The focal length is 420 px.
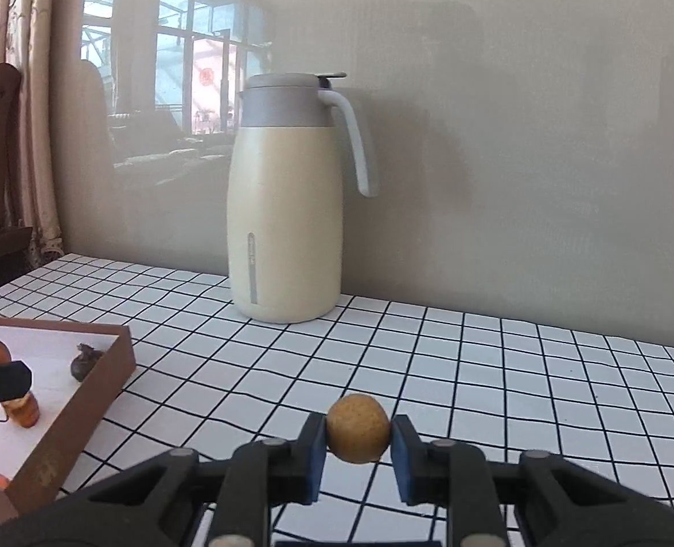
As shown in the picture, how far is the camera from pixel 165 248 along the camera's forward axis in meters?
0.677

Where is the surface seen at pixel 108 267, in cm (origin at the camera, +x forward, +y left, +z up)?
(64.6, 38.1, 2.0)

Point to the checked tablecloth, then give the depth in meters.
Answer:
(542, 393), 0.359 meters

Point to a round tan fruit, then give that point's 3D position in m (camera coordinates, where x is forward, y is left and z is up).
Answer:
(358, 431), at (0.128, -0.007, -0.049)

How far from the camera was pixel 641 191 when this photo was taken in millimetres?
426

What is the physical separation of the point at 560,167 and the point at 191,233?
53.6 centimetres

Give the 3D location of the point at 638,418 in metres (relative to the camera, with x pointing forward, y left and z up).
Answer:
(0.314, -0.285, -0.129)

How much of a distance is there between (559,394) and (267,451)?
35.9cm

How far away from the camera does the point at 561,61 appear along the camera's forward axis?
0.415 m

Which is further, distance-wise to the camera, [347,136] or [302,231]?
[347,136]

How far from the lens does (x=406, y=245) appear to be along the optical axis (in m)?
0.549

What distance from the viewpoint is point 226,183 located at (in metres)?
0.606

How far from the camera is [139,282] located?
0.590 metres

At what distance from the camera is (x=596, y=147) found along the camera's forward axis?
1.417ft

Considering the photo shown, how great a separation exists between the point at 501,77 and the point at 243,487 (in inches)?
20.15

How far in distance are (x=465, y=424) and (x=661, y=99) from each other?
45.5cm

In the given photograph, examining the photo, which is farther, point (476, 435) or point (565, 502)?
point (476, 435)

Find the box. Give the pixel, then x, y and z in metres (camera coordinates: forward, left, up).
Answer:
(83, 422), at (0.278, 0.201, -0.110)

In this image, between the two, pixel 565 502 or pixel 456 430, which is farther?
pixel 456 430

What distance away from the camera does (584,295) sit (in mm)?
487
